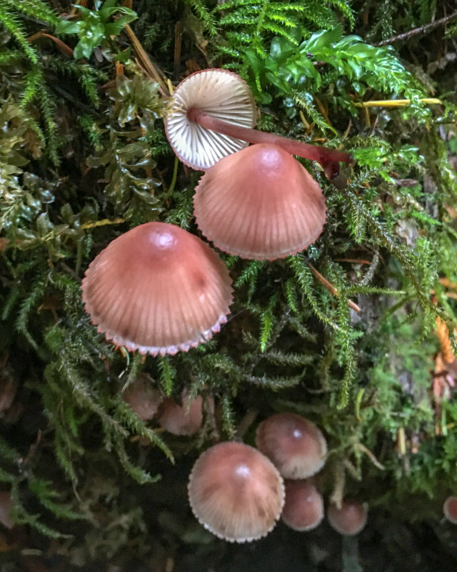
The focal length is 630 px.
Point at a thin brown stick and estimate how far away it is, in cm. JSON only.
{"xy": [147, 62], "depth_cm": 14.6}
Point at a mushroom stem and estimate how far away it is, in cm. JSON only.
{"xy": [268, 139], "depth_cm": 13.3}
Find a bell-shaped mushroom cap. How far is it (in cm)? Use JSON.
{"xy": [158, 289], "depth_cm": 12.6}
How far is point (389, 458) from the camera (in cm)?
19.1
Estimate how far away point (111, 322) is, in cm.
12.8
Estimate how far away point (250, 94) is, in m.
0.141
